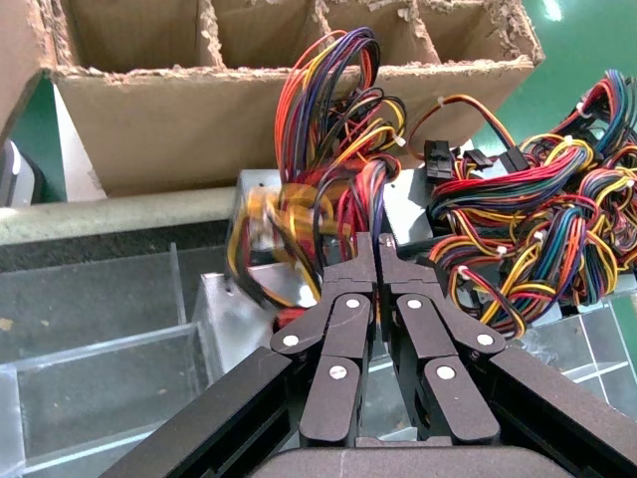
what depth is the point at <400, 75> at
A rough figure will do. 33 centimetres
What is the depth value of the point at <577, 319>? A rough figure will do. 48 centimetres
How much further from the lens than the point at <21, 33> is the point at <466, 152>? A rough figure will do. 9 centimetres
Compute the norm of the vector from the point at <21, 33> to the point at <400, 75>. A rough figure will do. 24 centimetres
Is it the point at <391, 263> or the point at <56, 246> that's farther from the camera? the point at <56, 246>
